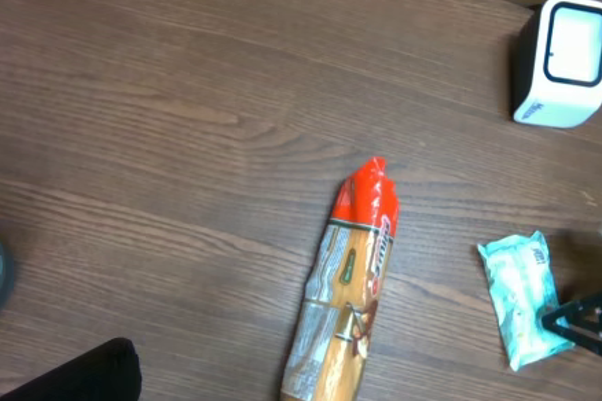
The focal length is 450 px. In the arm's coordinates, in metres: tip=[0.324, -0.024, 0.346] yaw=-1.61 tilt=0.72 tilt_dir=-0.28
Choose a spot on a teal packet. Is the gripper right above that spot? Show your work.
Teal packet: pixel (517, 254)
Going straight down, the gripper lands at: (288, 327)
Offset right in the picture ≈ 0.235 m
Offset up in the picture ≈ 0.077 m
Picture right, in the arm's axes = (cos(yaw), sin(yaw)) = (cos(-1.61), sin(-1.61)) = (-0.039, -0.999)
Picture up, in the arm's axes = (-sin(yaw), cos(yaw)) = (0.999, -0.039)
Move = offset right * picture right + offset up * picture up = 0.235 * (-0.039, -0.999) + 0.077 * (0.999, -0.039) = (0.068, -0.238) m
Goal = tip + move = (0.324, -0.024) + (0.068, -0.238) = (0.392, -0.262) m
Length of the move = sqrt(0.068^2 + (-0.238)^2) = 0.248 m
Lined up (within 0.02 m)? 0.248 >= 0.02, so no
